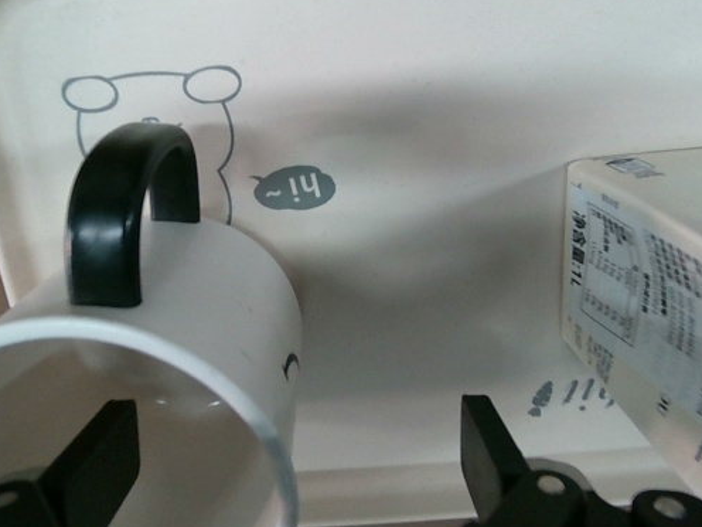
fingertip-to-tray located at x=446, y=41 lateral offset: 0.046 metres right
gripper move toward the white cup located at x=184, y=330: 0.023 metres left / 0.038 metres up / 0.041 metres back
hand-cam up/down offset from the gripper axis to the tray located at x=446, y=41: 0.113 metres up
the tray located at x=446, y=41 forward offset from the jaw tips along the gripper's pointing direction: 0.024 metres
